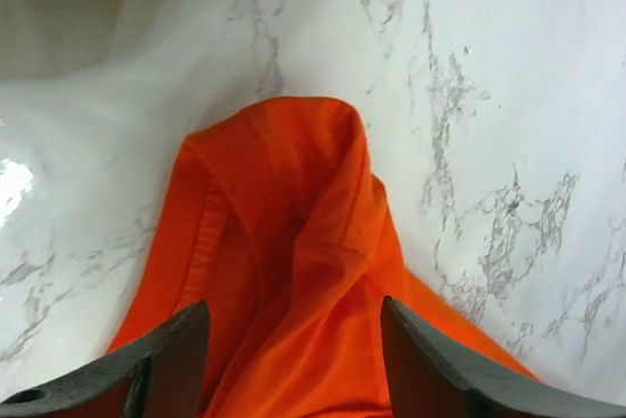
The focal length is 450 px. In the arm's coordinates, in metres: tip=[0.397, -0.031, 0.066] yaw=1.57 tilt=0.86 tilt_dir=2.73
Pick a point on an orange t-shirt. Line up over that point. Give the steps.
Orange t-shirt: at (294, 209)
Going straight down, the gripper lands at: (249, 290)
Offset right in the image ≈ 0.016 m
Offset up in the image ≈ 0.034 m
Image right, in the arm's axes = (cos(yaw), sin(yaw)) = (cos(1.57), sin(1.57)) = (0.001, 1.000)
Image up, in the arm's axes = (-sin(yaw), cos(yaw)) = (-1.000, 0.001)
Move = offset right × image right + offset up × image up = 0.016 × (0.001, 1.000) + 0.034 × (-1.000, 0.001) = (-0.034, 0.016) m
New position = tip + move = (0.397, -0.031) + (-0.034, 0.016) = (0.363, -0.015) m
Length of the move = √((-0.034)² + 0.016²) = 0.038 m
Lined up to begin with (within 0.02 m)? 0.038 ≥ 0.02, so no
